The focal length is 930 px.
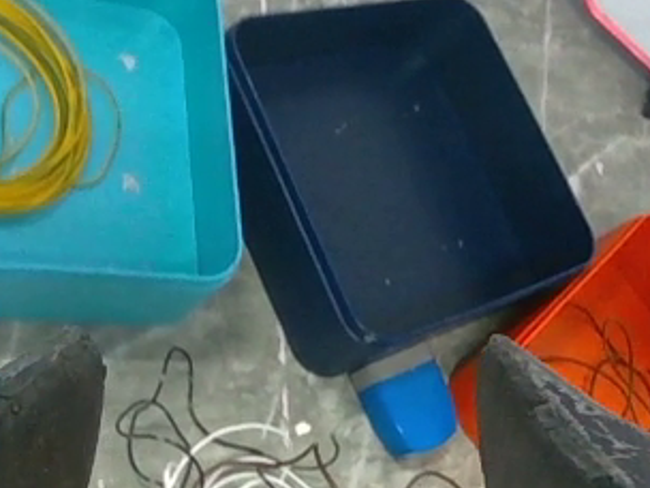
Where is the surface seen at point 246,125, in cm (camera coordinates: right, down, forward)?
(-3.9, -5.9, 45.9)

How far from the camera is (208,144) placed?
0.463 meters

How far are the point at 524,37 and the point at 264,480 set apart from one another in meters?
0.390

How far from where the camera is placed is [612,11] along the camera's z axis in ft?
2.248

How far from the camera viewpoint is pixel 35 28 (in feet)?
1.510

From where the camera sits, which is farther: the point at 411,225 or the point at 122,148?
the point at 411,225

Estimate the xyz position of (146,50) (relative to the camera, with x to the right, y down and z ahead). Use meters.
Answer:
(-0.097, -0.106, 0.502)

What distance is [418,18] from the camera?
22.17 inches

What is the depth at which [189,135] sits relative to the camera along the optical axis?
0.492 m

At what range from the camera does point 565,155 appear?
2.102 ft

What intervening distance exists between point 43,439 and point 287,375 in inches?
14.03

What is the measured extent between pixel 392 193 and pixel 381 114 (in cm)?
5.4

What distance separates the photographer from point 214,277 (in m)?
0.403

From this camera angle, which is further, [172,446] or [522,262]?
[522,262]

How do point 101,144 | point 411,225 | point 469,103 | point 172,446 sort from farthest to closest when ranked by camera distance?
point 469,103 > point 411,225 > point 101,144 > point 172,446

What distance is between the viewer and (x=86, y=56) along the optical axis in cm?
48.2

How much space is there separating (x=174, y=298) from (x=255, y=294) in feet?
0.233

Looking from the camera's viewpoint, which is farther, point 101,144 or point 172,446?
point 101,144

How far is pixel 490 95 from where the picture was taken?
570mm

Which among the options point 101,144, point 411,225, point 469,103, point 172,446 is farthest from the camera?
point 469,103

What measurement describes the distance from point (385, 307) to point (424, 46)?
0.182 m

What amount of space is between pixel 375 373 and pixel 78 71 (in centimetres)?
21.4

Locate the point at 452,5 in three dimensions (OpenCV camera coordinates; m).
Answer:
(0.078, -0.145, 0.561)
